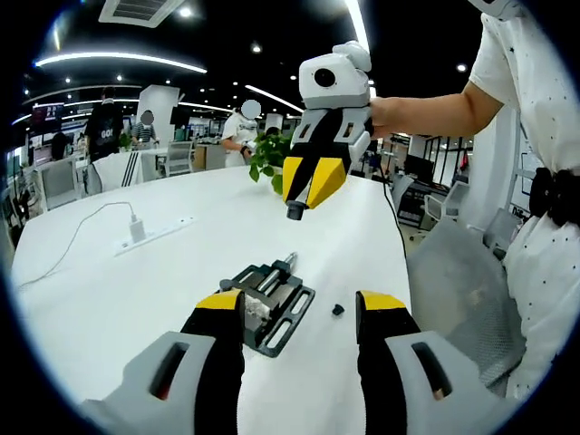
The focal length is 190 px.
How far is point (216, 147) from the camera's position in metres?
5.010

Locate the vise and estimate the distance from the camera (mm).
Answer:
(268, 304), 226 mm

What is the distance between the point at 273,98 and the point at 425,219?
555.8 centimetres

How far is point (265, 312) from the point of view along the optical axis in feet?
0.707

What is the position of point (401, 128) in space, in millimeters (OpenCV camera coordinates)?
(161, -127, 242)

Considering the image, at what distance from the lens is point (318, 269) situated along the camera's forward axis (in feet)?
1.267

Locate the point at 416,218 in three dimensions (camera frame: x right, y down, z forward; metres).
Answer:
(1.914, 0.120, 2.644)

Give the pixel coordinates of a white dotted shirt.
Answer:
(535, 135)

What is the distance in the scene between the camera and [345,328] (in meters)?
0.245

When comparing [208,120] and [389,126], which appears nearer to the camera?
[389,126]

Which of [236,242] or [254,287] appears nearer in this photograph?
[254,287]

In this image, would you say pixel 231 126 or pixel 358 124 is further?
pixel 231 126

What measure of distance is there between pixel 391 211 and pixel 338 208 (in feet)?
1.040

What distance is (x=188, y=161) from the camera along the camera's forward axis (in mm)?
2929

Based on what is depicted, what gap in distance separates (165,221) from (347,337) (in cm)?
54.1

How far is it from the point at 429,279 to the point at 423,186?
9.068 ft

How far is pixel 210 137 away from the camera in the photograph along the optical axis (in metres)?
5.660

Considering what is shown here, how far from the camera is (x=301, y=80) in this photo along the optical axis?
0.178 metres

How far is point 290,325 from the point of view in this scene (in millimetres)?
238
